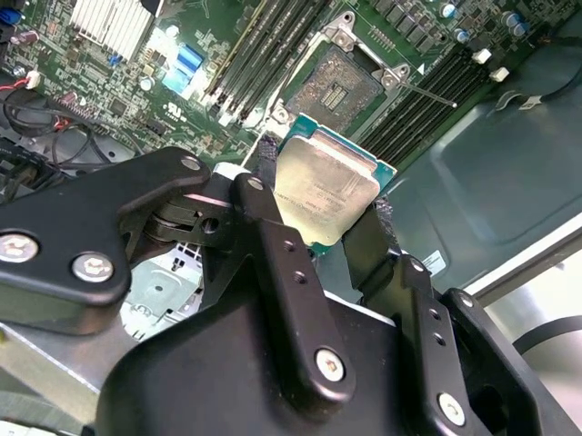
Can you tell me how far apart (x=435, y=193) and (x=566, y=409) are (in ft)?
0.640

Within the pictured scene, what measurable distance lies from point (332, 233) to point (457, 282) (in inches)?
3.70

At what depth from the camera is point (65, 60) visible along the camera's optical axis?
0.269 metres

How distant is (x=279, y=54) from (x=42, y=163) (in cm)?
19.2

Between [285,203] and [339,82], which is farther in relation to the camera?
[339,82]

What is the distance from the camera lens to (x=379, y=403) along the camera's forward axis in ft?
0.225

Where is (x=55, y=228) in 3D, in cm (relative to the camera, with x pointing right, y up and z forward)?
(-4.2, -0.2, 6.4)

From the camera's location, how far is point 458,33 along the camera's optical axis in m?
0.245

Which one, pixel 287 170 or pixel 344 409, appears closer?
pixel 344 409

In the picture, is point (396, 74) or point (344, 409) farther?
point (396, 74)

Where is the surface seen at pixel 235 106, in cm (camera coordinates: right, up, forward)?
(-4.2, 8.6, 28.3)

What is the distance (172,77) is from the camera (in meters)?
0.270

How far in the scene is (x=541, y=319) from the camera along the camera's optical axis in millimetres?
317

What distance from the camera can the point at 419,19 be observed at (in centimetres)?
24.4

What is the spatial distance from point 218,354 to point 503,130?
0.258 meters

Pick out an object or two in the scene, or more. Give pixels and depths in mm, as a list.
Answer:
- thin locking lever [435,95]: 273 mm
- cpu [323,186]: 143 mm

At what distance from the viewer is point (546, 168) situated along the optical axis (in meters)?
0.200

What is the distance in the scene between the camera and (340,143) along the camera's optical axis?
5.45 inches
